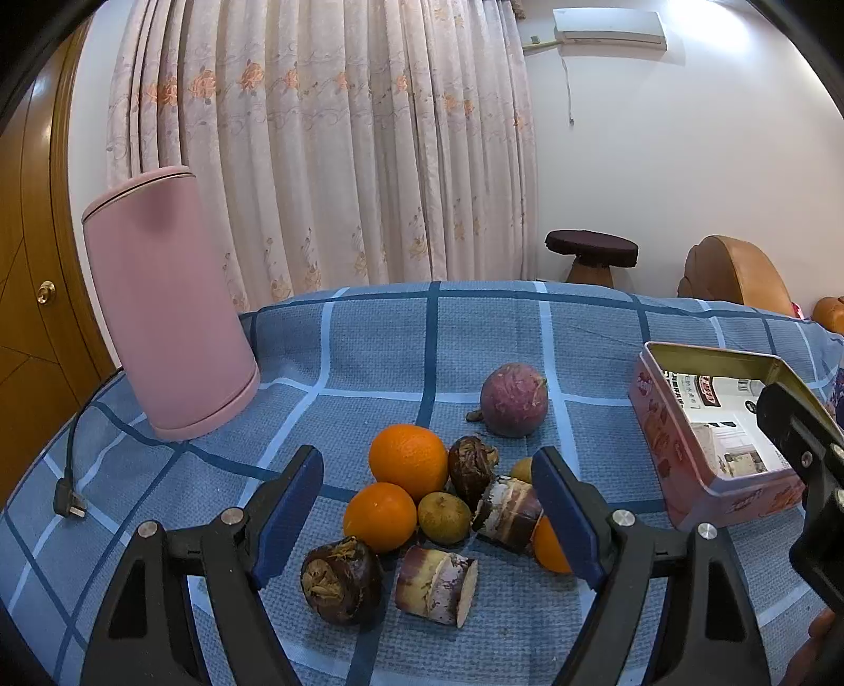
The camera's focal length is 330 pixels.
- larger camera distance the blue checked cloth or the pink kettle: the blue checked cloth
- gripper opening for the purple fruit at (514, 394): 4.4 centimetres
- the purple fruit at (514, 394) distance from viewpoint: 19.6 centimetres
